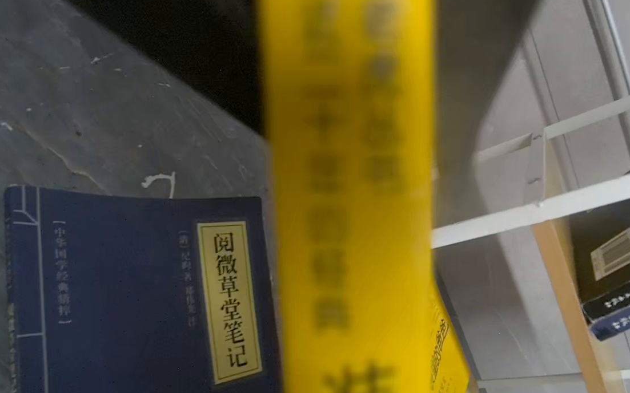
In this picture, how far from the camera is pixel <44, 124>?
0.233 m
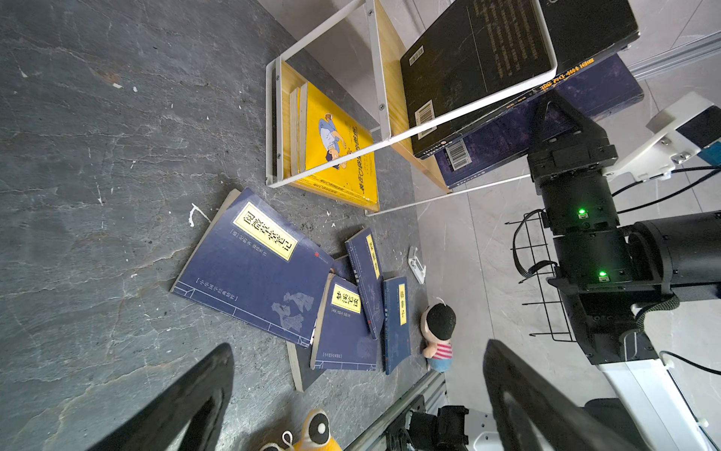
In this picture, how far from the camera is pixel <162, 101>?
0.285 m
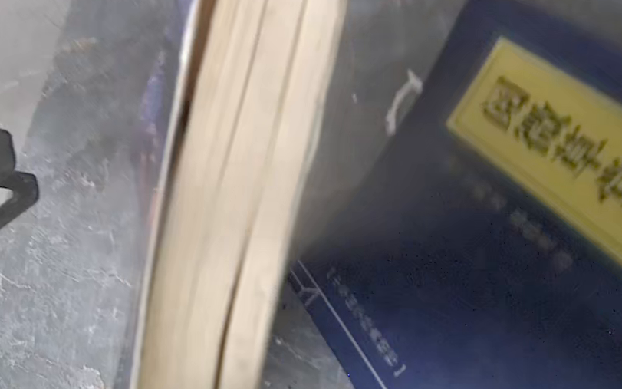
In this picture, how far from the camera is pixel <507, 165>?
0.190 m
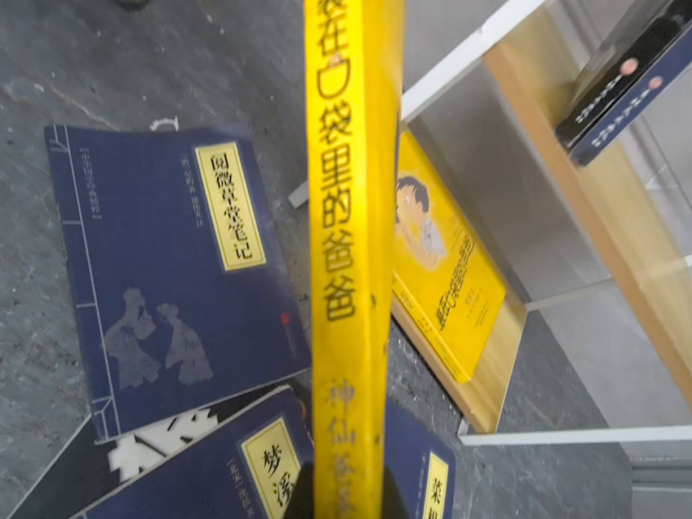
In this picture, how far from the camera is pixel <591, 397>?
0.662 m
